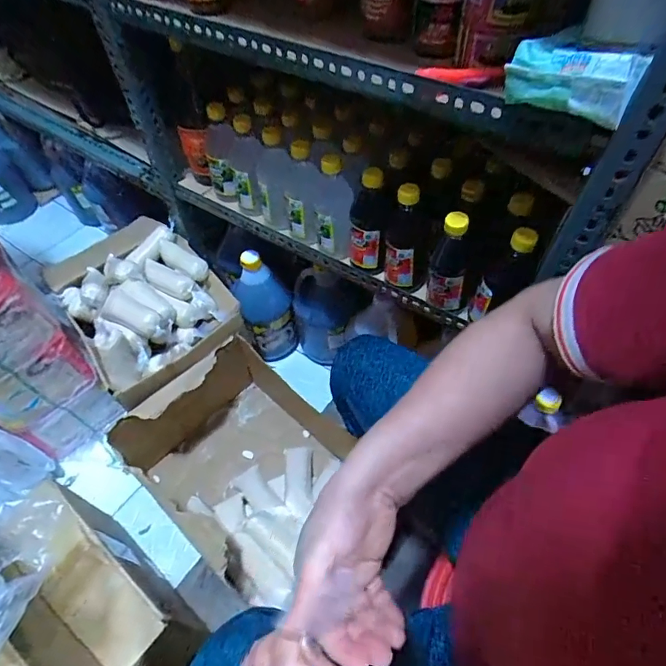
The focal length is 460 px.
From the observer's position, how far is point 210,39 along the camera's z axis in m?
0.586

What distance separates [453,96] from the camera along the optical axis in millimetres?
441

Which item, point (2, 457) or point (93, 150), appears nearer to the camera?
point (2, 457)

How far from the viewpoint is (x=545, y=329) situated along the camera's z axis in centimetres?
36.6

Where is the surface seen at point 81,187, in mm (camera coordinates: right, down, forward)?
(-703, -407, 1282)

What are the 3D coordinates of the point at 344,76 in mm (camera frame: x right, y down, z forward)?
(12, -277, 496)

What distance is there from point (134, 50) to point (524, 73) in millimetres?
611

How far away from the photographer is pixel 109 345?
2.597ft

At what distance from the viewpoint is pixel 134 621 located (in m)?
0.594

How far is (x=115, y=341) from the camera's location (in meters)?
0.797

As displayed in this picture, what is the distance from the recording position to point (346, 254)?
0.733 m

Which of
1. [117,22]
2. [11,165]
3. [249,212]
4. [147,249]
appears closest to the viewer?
[117,22]

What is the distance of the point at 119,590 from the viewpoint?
62.0 centimetres

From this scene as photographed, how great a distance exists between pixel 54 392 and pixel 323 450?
1.754 feet

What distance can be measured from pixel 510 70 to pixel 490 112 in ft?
0.139

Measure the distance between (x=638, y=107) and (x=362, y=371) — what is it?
0.390 m

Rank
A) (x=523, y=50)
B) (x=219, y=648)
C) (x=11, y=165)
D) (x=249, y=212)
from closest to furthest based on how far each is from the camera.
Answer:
(x=523, y=50)
(x=219, y=648)
(x=249, y=212)
(x=11, y=165)

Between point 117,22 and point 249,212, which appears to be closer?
point 117,22

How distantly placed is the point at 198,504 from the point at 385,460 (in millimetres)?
643

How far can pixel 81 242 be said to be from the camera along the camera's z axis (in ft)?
5.193

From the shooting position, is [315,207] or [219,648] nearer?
[219,648]

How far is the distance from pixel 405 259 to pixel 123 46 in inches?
21.48

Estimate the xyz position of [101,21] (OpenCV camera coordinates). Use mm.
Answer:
(-348, -468, 689)
